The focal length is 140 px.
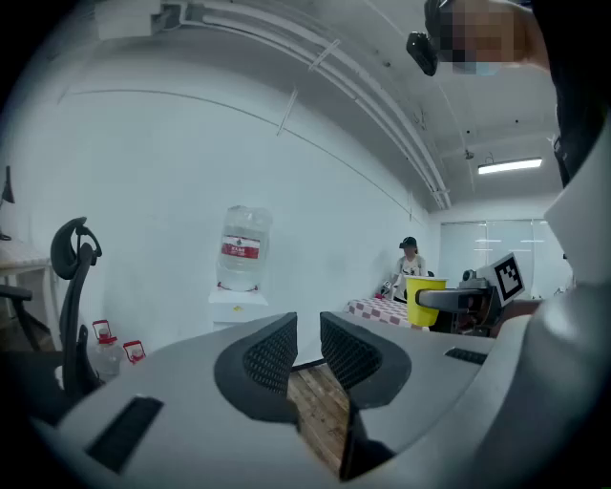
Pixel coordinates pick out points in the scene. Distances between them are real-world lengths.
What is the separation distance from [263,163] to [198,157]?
44.9cm

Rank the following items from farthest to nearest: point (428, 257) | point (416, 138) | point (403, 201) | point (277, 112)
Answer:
point (428, 257)
point (403, 201)
point (416, 138)
point (277, 112)

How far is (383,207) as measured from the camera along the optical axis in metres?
1.715

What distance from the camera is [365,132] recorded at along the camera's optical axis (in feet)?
5.109

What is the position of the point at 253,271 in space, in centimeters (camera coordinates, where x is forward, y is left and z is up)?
(71.5, 27.2, -14.0)

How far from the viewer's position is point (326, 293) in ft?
4.036

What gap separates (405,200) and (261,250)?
2495 mm

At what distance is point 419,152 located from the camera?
5.006ft

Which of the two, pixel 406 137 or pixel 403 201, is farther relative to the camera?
pixel 403 201

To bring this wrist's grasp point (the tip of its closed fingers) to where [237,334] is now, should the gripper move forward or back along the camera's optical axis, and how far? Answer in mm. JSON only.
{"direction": "back", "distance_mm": 38}

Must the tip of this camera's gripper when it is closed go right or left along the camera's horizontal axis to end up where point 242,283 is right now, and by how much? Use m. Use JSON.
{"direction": "left", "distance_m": 0.334}

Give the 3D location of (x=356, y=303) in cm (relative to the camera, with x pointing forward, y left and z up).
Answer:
(124.9, -47.0, -54.6)

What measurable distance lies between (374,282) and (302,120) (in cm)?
189.6

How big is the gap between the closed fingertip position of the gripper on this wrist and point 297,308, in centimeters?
107.9

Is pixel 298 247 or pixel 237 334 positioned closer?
pixel 237 334

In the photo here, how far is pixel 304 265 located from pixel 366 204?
1006 mm

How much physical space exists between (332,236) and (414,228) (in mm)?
2125

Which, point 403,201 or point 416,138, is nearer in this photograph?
point 416,138

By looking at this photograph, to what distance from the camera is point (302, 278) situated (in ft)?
3.634

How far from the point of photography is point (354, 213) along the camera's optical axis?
1415 millimetres

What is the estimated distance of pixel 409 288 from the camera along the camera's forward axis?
21.6cm

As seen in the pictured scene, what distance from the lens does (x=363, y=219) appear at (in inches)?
58.56

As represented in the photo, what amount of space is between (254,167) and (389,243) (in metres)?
1.798

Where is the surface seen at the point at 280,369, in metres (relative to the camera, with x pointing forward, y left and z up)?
(0.081, 0.018, -0.086)

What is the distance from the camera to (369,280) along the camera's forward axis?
157.1 centimetres

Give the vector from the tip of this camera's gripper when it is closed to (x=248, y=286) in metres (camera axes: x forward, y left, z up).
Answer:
(0.615, 0.314, -0.167)

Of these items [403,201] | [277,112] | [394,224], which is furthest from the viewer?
[403,201]
